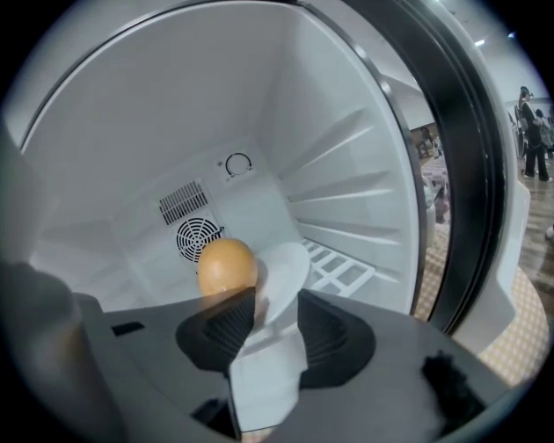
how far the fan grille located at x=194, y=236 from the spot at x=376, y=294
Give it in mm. 278 mm
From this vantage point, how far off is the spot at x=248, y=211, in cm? The depth is 23.3 cm.
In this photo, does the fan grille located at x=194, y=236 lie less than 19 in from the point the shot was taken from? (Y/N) Y
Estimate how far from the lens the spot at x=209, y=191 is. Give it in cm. I'd estimate 21.4 cm.
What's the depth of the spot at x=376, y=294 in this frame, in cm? 11.6 cm.
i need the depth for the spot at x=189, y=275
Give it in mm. 214 mm.
